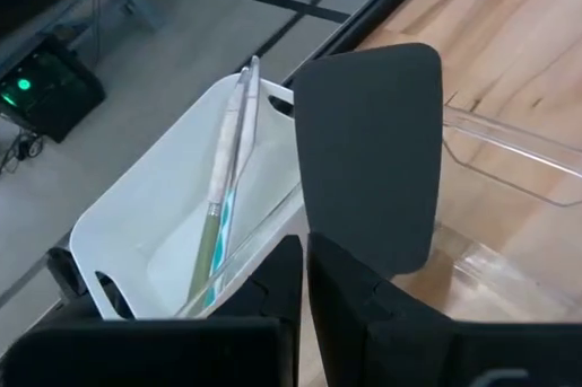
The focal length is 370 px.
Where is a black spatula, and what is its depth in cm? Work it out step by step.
Position in the image: (368, 98)
Edge pixels: (300, 165), (439, 159)
Size in the image = √((439 − 300)² + (165 − 159)²) = 139 px
Real size ≈ 7.2 cm
Depth = focal length × real size / size in the image = 370 × 7.2 / 139 = 19.2 cm
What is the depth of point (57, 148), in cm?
249.8
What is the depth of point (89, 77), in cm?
251.9
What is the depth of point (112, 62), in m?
2.841
